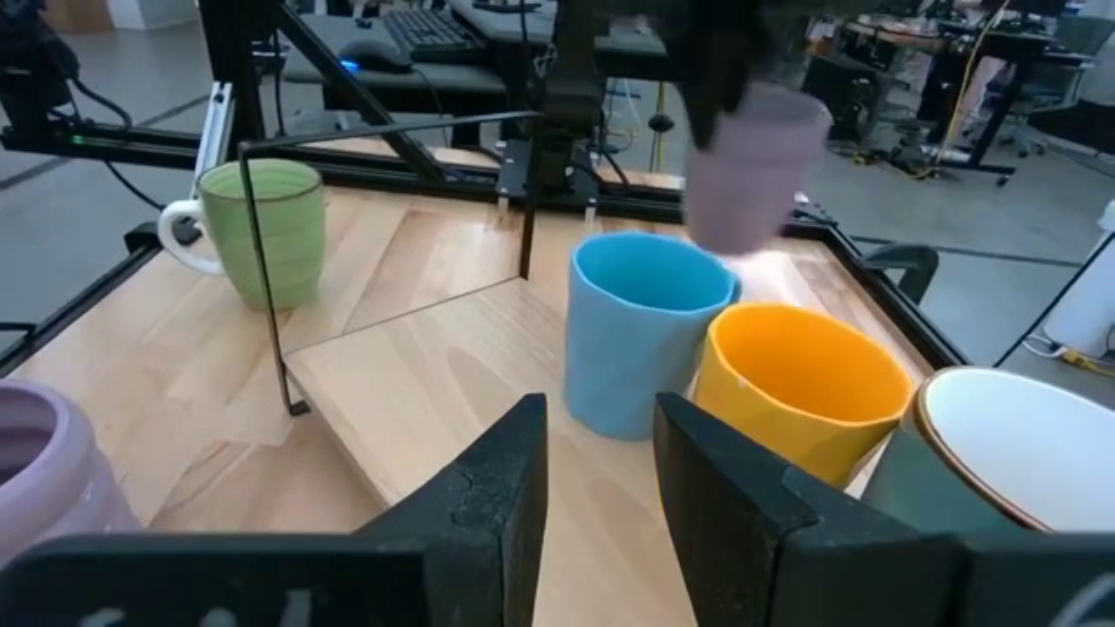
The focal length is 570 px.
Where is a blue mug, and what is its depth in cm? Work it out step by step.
Position in the image: (652, 288)
Edges: (575, 417), (675, 238)
Apparent span = sqrt((675 - 575)**2 + (417 - 238)**2) = 205 px
Physical span ~ 12.2 cm
Distance = focal length * physical span / apparent span = 570 * 12.2 / 205 = 33.9 cm
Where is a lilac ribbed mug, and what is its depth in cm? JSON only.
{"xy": [63, 498], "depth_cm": 21.6}
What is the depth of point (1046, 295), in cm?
257.1
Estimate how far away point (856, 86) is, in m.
3.902
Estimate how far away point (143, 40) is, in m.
4.196
